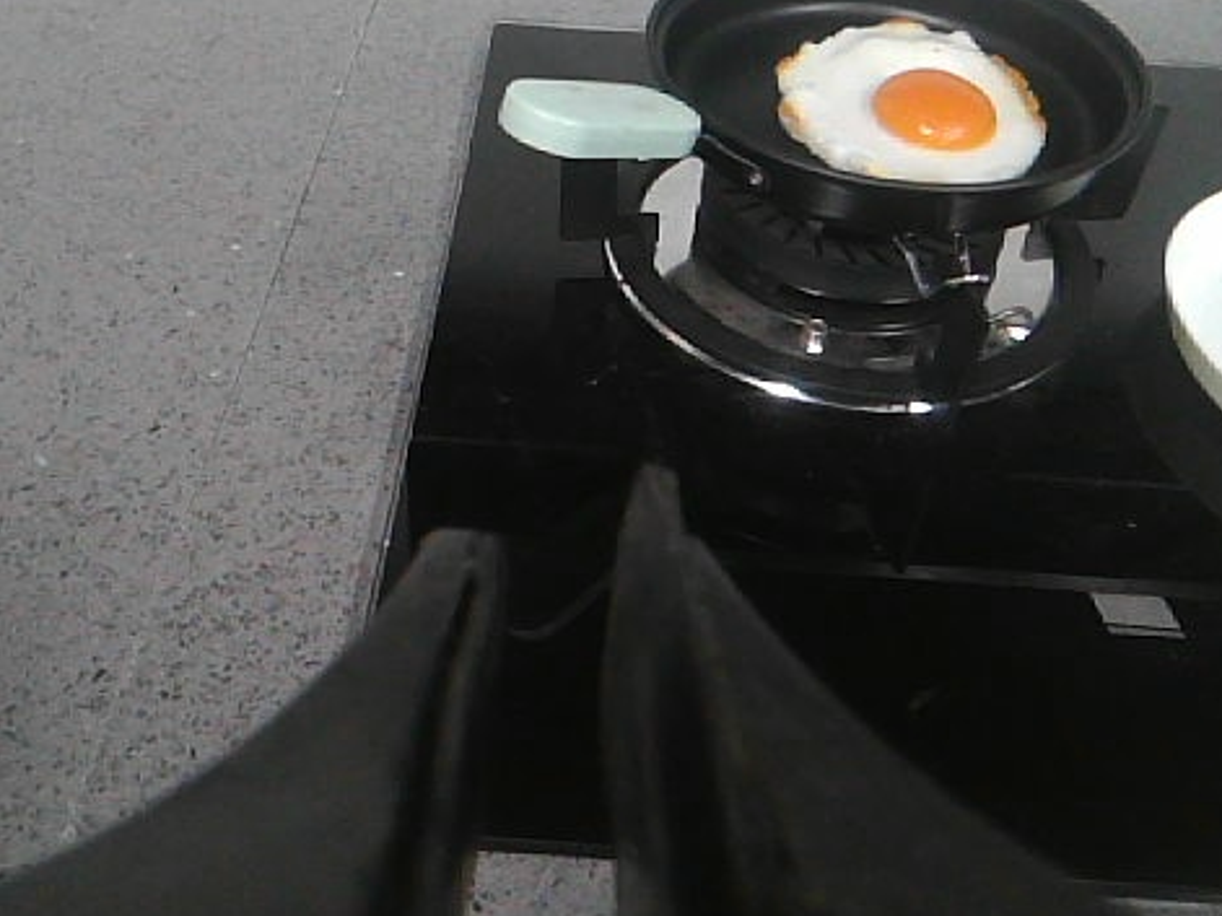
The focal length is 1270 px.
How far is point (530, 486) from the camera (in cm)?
38.6
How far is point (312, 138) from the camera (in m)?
0.536
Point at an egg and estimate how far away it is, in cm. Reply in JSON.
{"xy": [896, 99], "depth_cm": 42.4}
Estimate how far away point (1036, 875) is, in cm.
6.8
